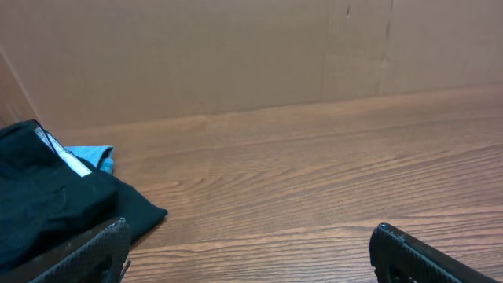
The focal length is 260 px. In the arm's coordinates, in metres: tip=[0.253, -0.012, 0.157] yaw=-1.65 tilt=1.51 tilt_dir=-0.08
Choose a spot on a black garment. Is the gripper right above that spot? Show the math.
Black garment: pixel (58, 200)
Going straight down, the gripper lands: below the picture
Offset right in the picture ≈ -0.211 m
Offset up in the picture ≈ 0.137 m
Picture right, in the arm's axes = (cos(yaw), sin(yaw)) = (cos(-1.65), sin(-1.65)) = (-0.079, -0.997)
Picture up, in the arm's axes = (-sin(yaw), cos(yaw)) = (0.997, -0.079)
Move = offset right · picture right + offset up · picture up = -0.211 · (-0.079, -0.997) + 0.137 · (0.997, -0.079) = (0.153, 0.200) m
Goal = tip + move = (0.253, -0.012) + (0.153, 0.200) = (0.406, 0.188) m
Length of the move = √(0.153² + 0.200²) = 0.252 m
Lined up (within 0.02 m)? 0.252 ≥ 0.02, so no
